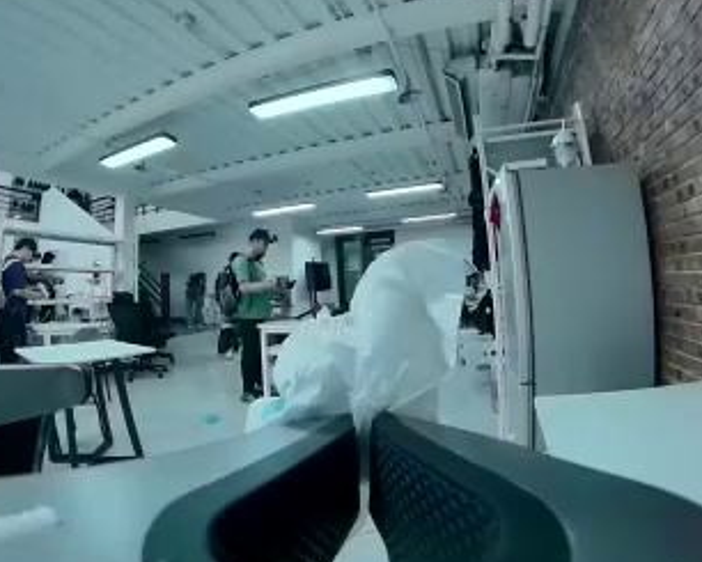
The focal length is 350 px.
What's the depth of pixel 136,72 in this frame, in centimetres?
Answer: That's 237.1 centimetres.
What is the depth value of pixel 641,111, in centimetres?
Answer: Pixel 641,111 sits about 100.4 centimetres away.
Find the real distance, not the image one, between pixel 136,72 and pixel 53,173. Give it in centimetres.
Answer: Around 262.3 centimetres, point to point.
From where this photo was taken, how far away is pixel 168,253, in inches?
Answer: The depth is 193.8 inches.
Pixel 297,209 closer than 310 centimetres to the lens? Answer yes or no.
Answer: No.
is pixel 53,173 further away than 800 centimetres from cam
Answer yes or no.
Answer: No.
